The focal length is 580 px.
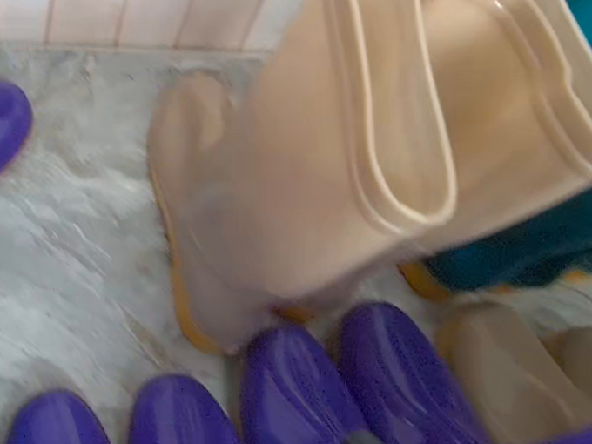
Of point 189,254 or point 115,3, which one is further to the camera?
point 115,3

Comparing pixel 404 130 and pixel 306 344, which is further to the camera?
pixel 306 344

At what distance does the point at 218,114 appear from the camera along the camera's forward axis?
0.503 m

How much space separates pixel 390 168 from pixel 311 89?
5.2 cm

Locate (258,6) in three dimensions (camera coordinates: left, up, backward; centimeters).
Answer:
(3.7, 21.3, -62.9)

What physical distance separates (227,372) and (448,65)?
257 millimetres

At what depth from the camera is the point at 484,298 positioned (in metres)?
0.623

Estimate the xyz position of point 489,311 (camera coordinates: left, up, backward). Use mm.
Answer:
(-141, -62, -570)

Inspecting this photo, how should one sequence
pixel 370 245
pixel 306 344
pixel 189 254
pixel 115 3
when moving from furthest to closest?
1. pixel 115 3
2. pixel 306 344
3. pixel 189 254
4. pixel 370 245

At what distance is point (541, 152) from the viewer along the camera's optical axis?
33.6 centimetres

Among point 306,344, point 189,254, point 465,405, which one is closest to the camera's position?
point 189,254

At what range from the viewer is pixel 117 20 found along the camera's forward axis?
574mm

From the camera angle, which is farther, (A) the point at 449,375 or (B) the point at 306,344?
(A) the point at 449,375

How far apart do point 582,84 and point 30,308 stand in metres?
0.360

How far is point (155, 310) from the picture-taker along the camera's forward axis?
1.541ft

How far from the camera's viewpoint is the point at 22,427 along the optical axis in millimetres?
356

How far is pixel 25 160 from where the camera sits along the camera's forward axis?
0.469 meters

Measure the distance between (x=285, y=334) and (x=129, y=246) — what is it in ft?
0.442

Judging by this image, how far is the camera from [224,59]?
624mm

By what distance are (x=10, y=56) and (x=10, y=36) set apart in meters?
0.044

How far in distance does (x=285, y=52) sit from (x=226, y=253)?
0.125 m

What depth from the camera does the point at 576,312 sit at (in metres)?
0.661

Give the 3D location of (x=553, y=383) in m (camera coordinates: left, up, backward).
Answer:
(-0.173, -0.105, -0.548)
